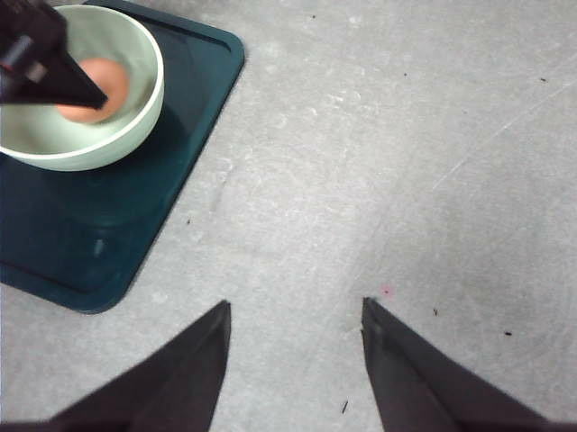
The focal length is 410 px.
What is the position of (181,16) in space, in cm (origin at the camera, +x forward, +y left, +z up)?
(39.3, 11.0, 19.0)

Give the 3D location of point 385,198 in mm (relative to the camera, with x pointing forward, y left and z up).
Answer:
(332, -73, 13)

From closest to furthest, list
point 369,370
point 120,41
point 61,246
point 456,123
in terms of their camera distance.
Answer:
point 369,370 < point 61,246 < point 120,41 < point 456,123

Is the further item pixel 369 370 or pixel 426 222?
pixel 426 222

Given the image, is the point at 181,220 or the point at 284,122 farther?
the point at 284,122

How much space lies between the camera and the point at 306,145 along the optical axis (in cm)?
34.7

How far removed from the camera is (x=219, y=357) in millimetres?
106

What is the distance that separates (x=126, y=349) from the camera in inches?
10.90

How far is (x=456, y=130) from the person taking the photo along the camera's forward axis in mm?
361

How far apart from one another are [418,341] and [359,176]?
0.250 metres

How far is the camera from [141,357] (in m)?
0.276

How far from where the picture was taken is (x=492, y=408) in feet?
0.231

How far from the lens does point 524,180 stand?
1.133 ft

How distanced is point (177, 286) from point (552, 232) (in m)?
0.295

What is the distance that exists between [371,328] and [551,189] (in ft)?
1.014

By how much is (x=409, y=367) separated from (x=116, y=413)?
56 millimetres

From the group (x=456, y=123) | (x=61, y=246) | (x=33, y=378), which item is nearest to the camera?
(x=33, y=378)

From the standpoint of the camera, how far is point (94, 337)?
0.279 meters

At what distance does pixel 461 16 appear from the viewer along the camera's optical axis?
41.5 cm

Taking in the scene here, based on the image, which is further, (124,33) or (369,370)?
(124,33)

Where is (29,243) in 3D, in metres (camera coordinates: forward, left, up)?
(0.298, 0.194, -0.021)

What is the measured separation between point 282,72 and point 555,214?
263 millimetres

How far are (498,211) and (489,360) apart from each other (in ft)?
0.388
